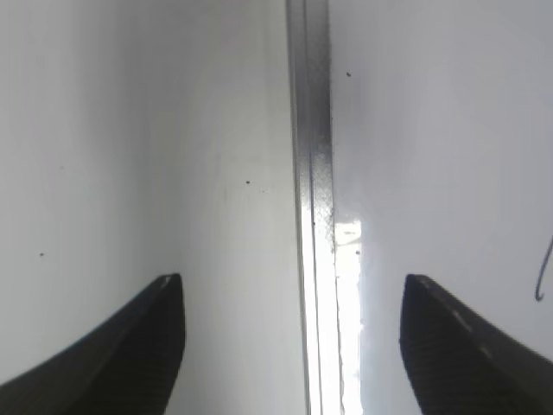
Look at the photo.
viewer distance to the point at [133, 262] (centimeters) ... 21.5
the point at [100, 264] z distance from camera (centimeters) ... 21.5
range to the point at [516, 89] (centimeters) ... 19.7
the point at [29, 105] camera range (centimeters) ... 19.9
the point at [450, 25] depth (centimeters) ... 19.1
the point at [241, 157] distance from lens (centimeters) ... 20.5
the point at [242, 277] depth value (centimeters) ... 21.6
